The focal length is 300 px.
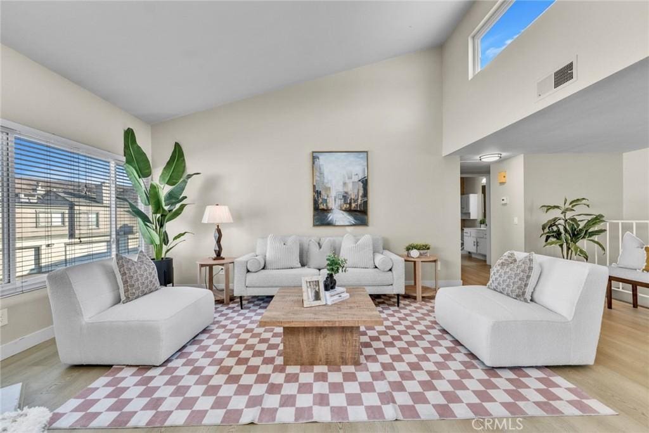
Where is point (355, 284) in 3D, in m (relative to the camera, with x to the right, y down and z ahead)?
(0.40, 0.87, 3.80)

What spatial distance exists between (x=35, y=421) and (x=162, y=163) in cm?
379

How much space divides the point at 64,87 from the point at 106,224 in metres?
1.61

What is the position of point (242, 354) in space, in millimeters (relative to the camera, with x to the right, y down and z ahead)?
(-709, 1188, 2551)

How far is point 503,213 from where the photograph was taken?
5.22m

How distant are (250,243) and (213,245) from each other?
60 cm

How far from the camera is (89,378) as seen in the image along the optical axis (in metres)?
2.19

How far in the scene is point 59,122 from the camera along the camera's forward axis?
310cm

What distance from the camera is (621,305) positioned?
3.79m

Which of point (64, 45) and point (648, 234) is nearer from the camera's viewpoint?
point (64, 45)

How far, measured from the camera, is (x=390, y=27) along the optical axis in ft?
12.3

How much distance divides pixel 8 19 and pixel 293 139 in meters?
3.11

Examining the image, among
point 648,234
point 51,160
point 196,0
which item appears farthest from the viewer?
point 648,234

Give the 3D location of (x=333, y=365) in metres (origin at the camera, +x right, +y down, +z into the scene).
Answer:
(0.07, 1.18, 2.33)

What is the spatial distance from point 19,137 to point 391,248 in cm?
453

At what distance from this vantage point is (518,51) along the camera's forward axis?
2.91 metres

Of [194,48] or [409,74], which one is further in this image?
[409,74]

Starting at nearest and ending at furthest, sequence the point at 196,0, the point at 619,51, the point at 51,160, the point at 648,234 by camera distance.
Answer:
1. the point at 619,51
2. the point at 196,0
3. the point at 51,160
4. the point at 648,234

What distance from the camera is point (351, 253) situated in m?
4.05

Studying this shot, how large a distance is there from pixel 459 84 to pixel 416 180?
1472 millimetres

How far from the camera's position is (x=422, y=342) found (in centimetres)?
275

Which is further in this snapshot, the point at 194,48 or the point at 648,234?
the point at 648,234

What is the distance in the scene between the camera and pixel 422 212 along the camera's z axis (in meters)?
4.72
